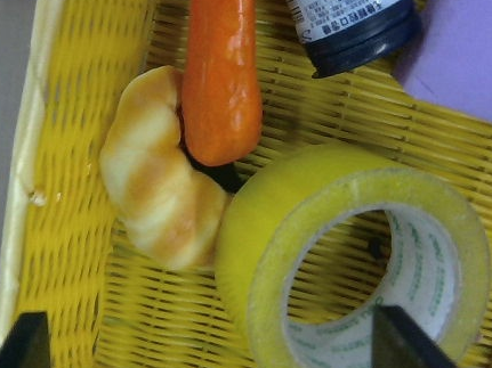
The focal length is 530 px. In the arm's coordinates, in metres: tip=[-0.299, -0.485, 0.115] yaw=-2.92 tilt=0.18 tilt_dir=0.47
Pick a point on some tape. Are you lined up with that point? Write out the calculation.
Tape: at (311, 190)
Going straight down, the gripper lands at: (224, 228)
Offset right in the image ≈ 0.035 m
Offset up in the image ≈ 0.025 m
Image right, in the arm's axes = (cos(yaw), sin(yaw)) = (cos(-2.92), sin(-2.92)) = (-0.976, -0.220)
Image up, in the arm's axes = (-sin(yaw), cos(yaw)) = (0.220, -0.976)
Move = offset right × image right + offset up × image up = 0.035 × (-0.976, -0.220) + 0.025 × (0.220, -0.976) = (-0.029, -0.032) m
Target = tip + move = (-0.299, -0.485) + (-0.029, -0.032) = (-0.328, -0.517) m
Distance to move = √((-0.029)² + (-0.032)²) = 0.043 m
Lined up (within 0.02 m)? 0.043 ≥ 0.02, so no
